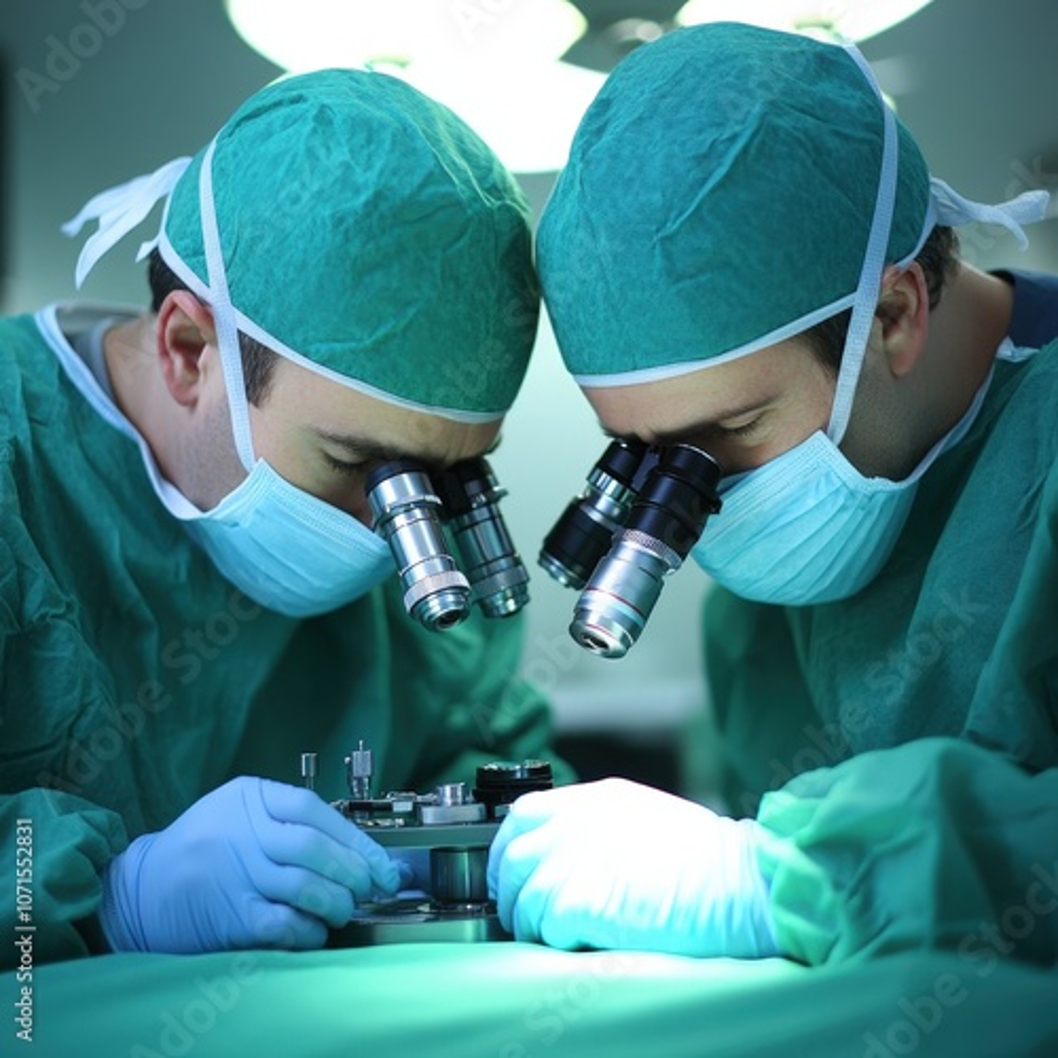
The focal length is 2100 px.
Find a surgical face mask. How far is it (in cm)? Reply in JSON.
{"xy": [811, 523], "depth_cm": 136.0}
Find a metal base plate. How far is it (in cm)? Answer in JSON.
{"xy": [417, 925], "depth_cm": 120.5}
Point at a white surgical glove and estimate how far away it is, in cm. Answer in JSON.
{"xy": [629, 874], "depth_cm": 115.0}
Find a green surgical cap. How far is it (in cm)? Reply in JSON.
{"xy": [716, 202], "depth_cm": 129.3}
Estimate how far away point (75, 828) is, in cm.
121.9
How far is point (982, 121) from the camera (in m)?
1.744
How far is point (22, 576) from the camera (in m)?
1.315
